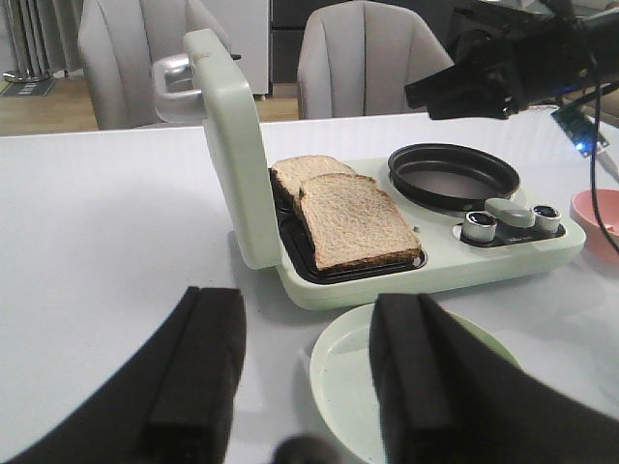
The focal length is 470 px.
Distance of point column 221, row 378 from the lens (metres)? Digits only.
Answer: 0.082
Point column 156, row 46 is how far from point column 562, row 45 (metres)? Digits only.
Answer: 1.524
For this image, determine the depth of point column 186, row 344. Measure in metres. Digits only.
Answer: 0.089
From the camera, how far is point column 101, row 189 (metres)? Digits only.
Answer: 0.684
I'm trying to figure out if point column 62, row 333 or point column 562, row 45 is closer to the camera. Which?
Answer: point column 562, row 45
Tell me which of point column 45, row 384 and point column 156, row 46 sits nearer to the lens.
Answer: point column 45, row 384
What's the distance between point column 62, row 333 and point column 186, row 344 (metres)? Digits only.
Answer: 0.421
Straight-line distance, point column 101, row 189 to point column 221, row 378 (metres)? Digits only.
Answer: 0.668
